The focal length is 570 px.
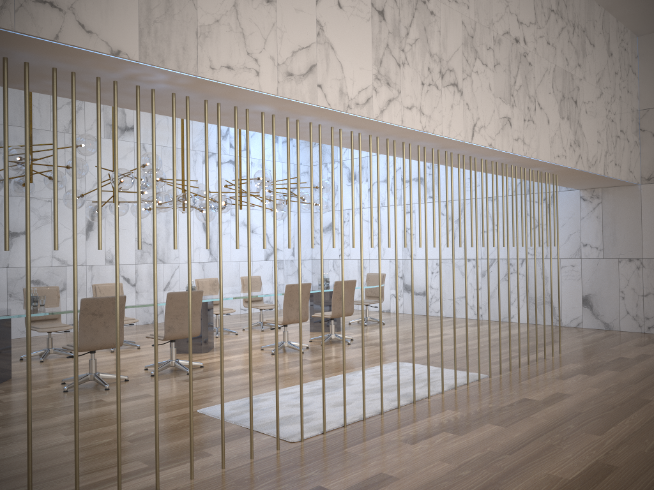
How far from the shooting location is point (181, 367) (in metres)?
6.84

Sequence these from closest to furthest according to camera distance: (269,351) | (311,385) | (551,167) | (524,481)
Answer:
(524,481), (311,385), (551,167), (269,351)

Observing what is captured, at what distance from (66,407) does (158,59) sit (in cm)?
371

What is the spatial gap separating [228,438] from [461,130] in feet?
11.5

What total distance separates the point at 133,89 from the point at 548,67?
533 centimetres

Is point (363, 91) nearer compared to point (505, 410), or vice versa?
point (363, 91)

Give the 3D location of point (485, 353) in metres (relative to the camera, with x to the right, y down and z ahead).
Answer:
(2.19, 1.50, 7.82)

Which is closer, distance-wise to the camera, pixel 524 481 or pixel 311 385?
pixel 524 481

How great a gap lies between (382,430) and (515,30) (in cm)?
462

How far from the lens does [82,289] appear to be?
10.8 meters

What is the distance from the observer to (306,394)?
561 cm

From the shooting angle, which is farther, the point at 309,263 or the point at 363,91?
the point at 309,263

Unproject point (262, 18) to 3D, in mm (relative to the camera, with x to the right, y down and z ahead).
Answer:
(-425, -1502, 3747)

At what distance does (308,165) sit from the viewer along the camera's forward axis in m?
15.1

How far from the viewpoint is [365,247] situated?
13.8 m

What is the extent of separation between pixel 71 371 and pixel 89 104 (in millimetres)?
5986

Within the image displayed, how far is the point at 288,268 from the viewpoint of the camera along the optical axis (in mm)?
14532

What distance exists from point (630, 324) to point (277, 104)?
8.19m

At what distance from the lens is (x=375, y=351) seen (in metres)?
8.10

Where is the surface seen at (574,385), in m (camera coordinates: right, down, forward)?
(2.59, 1.47, 5.92)

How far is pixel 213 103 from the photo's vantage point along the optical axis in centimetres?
401

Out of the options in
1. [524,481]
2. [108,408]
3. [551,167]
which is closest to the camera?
[524,481]

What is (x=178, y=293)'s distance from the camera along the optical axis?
6718 millimetres
